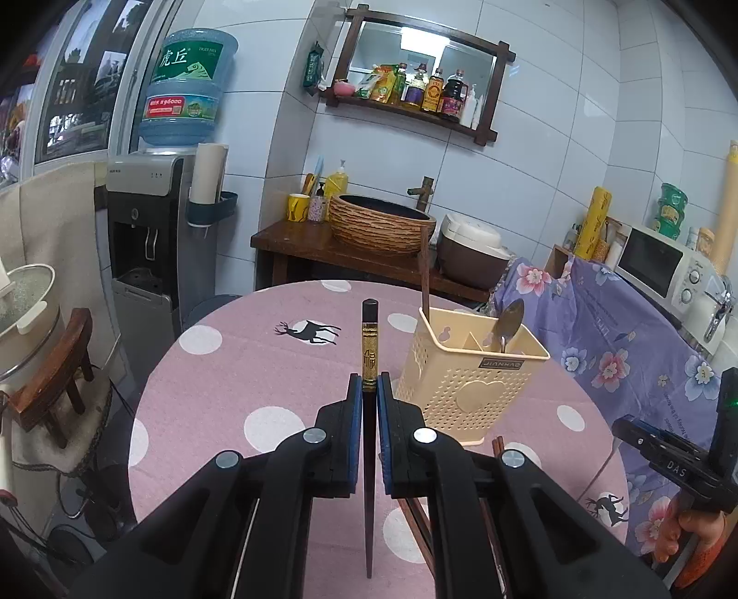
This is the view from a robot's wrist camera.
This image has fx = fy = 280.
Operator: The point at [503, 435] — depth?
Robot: 343 millimetres.
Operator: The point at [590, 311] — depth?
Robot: 874 millimetres.
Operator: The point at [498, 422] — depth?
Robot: 365 millimetres.
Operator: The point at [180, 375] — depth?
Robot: 302 millimetres.
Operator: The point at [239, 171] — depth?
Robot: 778 millimetres.
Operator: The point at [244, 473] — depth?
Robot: 60 millimetres.
